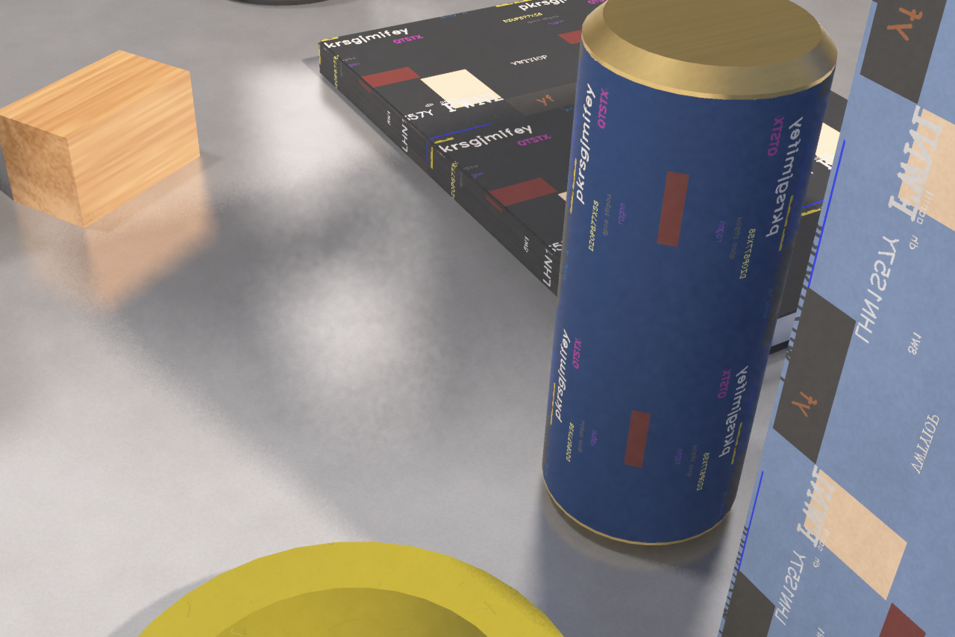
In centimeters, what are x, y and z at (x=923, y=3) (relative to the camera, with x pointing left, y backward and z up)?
(-5.7, -15.0, 4.0)

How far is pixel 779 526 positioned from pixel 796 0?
465 millimetres

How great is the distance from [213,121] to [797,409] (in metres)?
0.346

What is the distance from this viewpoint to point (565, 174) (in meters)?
0.429

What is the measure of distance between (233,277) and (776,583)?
0.237 m

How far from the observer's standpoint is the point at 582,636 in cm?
28.3

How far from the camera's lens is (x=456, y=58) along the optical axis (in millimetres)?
506

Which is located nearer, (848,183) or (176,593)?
(848,183)

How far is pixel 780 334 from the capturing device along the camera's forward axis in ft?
1.225

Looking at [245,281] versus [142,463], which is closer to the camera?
[142,463]

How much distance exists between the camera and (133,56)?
44.9cm

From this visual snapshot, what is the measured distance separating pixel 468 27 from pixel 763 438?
26.7cm

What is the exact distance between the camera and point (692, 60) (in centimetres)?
22.8

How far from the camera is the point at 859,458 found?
18.5 cm

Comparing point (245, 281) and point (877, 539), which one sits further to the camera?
point (245, 281)

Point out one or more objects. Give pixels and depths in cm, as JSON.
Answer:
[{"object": "can", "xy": [676, 253], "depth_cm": 24.8}]

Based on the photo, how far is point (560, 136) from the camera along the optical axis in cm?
45.3

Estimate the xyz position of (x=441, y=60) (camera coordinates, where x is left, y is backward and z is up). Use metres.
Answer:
(0.015, -0.504, 0.110)
